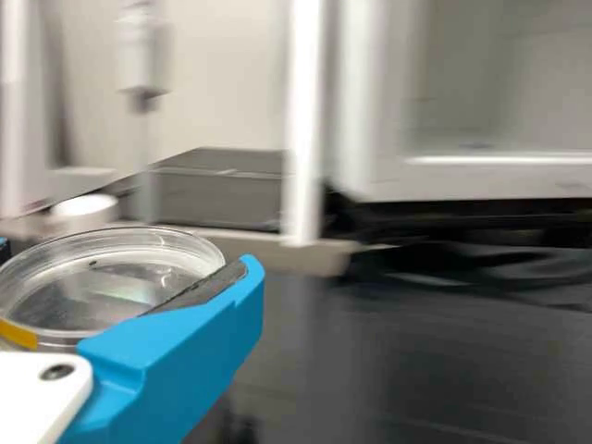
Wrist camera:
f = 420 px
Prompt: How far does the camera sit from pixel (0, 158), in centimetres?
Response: About 41.2 centimetres.

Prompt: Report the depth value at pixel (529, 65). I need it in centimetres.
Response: Depth: 52.2 centimetres.

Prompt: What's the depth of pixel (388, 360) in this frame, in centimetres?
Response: Close to 22.7 centimetres.

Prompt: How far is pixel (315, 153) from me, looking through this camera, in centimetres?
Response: Depth: 35.0 centimetres.

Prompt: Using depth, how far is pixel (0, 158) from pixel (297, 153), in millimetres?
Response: Somewhere around 302 millimetres.

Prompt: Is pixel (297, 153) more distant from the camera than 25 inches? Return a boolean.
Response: false

